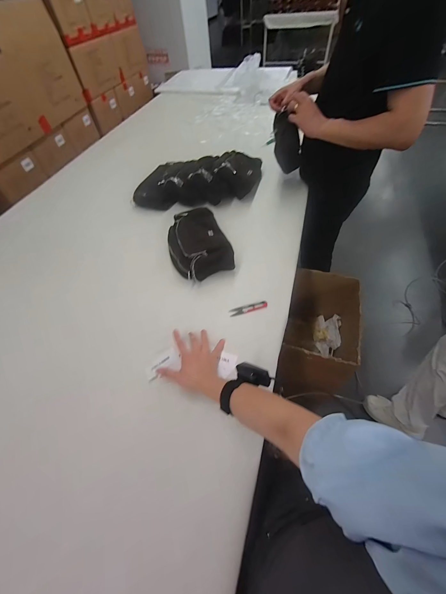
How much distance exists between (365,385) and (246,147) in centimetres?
151.8

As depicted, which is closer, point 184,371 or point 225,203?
point 184,371

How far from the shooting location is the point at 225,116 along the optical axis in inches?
63.76

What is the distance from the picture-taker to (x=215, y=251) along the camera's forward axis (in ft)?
2.382

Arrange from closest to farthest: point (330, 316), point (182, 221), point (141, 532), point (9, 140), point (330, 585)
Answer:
point (330, 585) < point (141, 532) < point (182, 221) < point (330, 316) < point (9, 140)

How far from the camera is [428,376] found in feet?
3.460

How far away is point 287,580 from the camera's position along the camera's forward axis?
0.390 m

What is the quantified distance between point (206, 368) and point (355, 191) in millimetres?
999

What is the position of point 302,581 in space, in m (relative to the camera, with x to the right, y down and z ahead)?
(0.124, 0.443, 0.385)

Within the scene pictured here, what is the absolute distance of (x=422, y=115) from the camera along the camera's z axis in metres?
0.622

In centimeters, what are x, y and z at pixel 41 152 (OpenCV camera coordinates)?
(-138.5, -110.1, 188.8)

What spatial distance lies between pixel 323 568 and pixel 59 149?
279.1cm

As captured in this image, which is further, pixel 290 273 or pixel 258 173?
pixel 258 173

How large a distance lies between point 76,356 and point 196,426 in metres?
0.484

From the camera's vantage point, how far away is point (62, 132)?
203.4 cm

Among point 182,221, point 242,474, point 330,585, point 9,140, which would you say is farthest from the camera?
point 9,140

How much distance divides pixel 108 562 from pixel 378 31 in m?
1.534

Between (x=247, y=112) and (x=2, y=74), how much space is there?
153.9 cm

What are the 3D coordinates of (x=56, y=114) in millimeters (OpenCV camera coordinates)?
(-1315, -1439, 1952)

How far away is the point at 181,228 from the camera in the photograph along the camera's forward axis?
2.766 ft

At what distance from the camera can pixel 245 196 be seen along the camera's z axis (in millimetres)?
1051

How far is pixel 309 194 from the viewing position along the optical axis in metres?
1.153

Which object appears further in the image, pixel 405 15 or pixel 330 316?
pixel 330 316
